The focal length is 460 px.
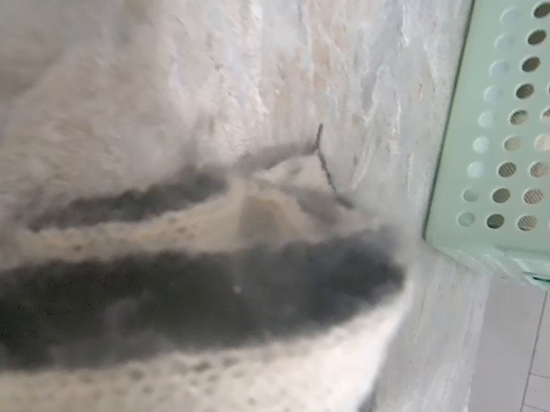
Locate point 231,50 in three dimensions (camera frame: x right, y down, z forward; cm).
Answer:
(-1.5, -4.3, 14.6)

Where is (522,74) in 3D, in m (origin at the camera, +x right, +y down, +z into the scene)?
(0.138, -0.069, 0.334)

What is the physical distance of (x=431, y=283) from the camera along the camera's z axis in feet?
1.19

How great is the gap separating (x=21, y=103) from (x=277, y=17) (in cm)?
9.8

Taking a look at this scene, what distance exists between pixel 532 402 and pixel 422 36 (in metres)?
0.52

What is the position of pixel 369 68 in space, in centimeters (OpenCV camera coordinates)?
(3.7, -5.5, 23.0)

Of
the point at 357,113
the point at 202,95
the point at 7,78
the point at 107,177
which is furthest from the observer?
the point at 357,113

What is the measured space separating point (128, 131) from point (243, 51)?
0.05 meters

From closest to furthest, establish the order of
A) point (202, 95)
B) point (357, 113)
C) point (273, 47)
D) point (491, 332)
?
1. point (202, 95)
2. point (273, 47)
3. point (357, 113)
4. point (491, 332)

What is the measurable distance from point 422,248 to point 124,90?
26.5 cm

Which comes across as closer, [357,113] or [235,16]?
[235,16]

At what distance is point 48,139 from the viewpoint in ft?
0.31

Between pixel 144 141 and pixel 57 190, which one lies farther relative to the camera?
pixel 144 141

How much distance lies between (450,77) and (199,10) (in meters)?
0.23

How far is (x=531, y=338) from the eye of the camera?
0.64 metres

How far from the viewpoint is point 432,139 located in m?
0.32

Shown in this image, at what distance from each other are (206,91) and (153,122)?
2.3 centimetres

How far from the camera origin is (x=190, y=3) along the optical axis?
0.426 feet

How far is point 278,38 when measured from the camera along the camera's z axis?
6.56 inches

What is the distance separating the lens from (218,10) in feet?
0.46

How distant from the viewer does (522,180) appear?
321 millimetres

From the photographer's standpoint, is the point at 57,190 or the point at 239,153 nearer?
the point at 57,190

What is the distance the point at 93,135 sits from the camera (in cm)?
10.4
